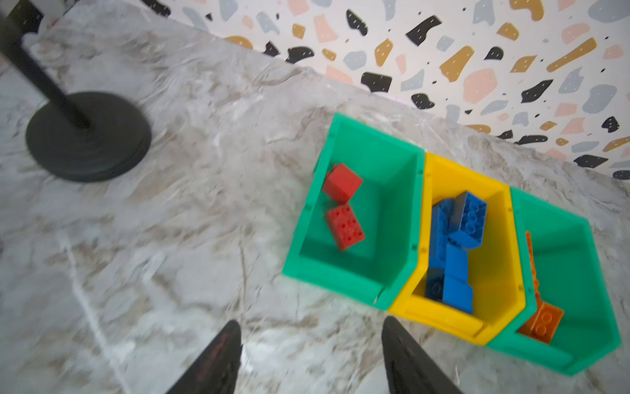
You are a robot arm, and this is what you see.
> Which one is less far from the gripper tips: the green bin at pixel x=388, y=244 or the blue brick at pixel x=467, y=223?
green bin
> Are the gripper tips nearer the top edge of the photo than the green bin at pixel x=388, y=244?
no
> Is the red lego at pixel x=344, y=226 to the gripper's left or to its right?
right
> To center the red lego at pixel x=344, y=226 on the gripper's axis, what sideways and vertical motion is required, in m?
right 0.04, down 0.06
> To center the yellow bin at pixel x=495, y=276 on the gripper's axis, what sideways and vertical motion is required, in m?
right 0.21, down 0.10
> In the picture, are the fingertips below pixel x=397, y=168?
yes
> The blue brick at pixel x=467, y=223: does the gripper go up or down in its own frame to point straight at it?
down
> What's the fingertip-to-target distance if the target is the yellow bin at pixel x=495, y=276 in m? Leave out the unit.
0.27
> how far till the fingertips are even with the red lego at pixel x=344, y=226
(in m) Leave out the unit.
0.17
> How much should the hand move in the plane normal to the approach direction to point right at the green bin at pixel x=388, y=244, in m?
right 0.09, down 0.07
